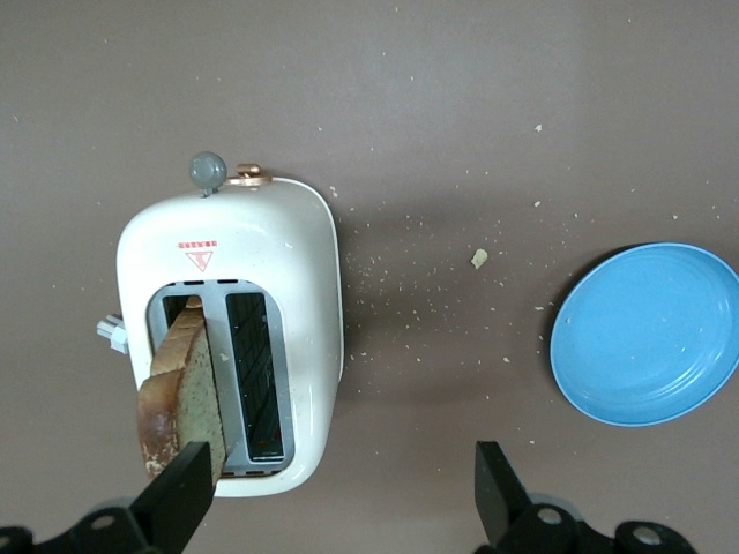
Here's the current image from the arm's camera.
Q1. Which is the more distant of the spot at pixel (46, 461) and the toaster located at (238, 300)? Return JSON.
A1. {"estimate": "spot at pixel (46, 461)"}

Q2. camera to the spot at pixel (334, 223) distance pls
In meters, please. Return JSON.
A2. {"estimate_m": 0.418}

Q3. Distance from the spot at pixel (559, 304) to the spot at pixel (441, 489) (meters)? Return JSON.
A3. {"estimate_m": 0.256}

Q4. What's the depth of the spot at pixel (657, 76) in this frame (meters)? Return JSON.
A4. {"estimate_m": 0.395}

Q5. what depth is the spot at pixel (559, 304) at
In meters, please. Return JSON.
A5. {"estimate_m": 0.456}

Q6. Depth of the spot at pixel (441, 489) from the viewer (meters)? Return JSON.
A6. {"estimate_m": 0.522}

Q7. How far off is the spot at pixel (687, 322) from whoever took this picture (meters)? Return JSON.
A7. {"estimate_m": 0.456}

Q8. The spot at pixel (657, 76) to the toaster located at (238, 300), how far (meters)? Return JSON.
A8. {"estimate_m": 0.407}

